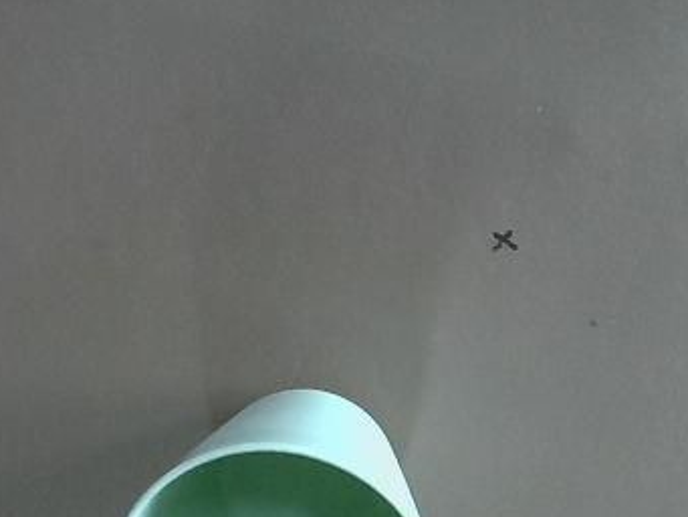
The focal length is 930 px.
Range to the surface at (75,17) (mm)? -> I'd say 284 mm.
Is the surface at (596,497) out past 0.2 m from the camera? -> yep
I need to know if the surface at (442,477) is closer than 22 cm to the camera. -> nope
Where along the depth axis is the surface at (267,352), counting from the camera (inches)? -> Looks like 11.5 in.
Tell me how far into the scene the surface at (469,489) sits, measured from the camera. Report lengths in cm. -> 29.3 cm or so.
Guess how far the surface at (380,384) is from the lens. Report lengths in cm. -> I'd estimate 29.1 cm.
